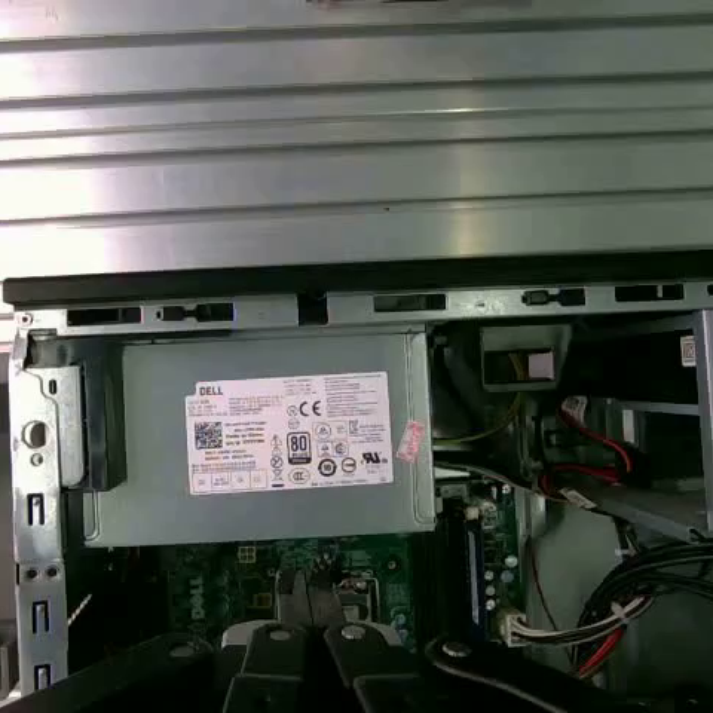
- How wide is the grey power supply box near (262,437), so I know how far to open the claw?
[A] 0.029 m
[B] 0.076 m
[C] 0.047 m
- B
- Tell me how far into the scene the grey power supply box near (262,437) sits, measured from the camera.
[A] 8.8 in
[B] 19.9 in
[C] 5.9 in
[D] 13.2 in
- A
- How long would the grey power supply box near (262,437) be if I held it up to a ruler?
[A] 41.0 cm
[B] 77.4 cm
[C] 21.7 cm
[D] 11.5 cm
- D
